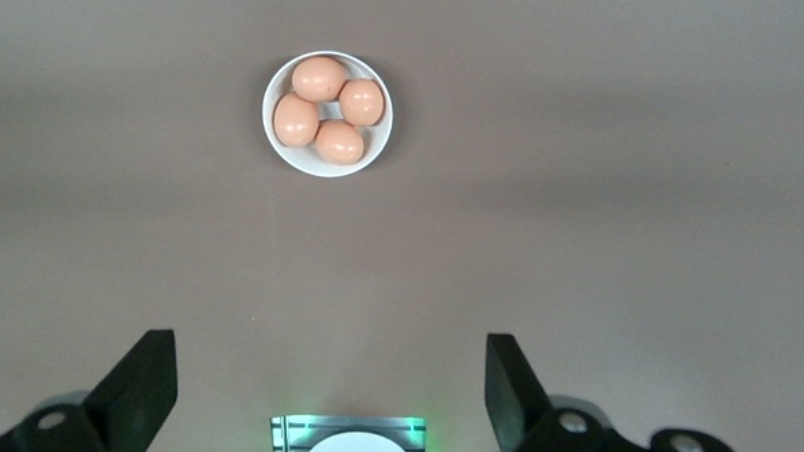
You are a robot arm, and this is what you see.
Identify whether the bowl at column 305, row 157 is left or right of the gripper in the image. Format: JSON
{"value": "left"}
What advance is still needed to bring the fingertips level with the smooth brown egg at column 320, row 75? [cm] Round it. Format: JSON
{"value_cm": 32}
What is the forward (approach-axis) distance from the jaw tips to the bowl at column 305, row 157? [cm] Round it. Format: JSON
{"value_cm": 35}
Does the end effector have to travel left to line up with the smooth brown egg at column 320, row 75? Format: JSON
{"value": true}
